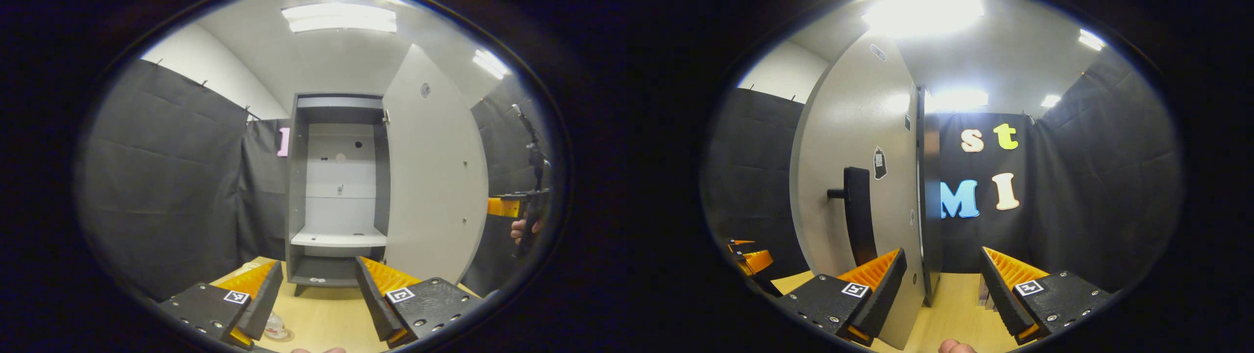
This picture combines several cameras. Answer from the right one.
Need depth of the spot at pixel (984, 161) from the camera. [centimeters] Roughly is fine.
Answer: 108
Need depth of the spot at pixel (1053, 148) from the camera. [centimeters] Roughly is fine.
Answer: 86
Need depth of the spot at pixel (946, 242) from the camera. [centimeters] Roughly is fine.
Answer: 89
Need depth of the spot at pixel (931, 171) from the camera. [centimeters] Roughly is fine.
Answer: 52
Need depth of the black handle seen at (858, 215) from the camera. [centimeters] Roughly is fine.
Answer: 12
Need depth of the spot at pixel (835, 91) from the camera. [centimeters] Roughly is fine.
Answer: 12
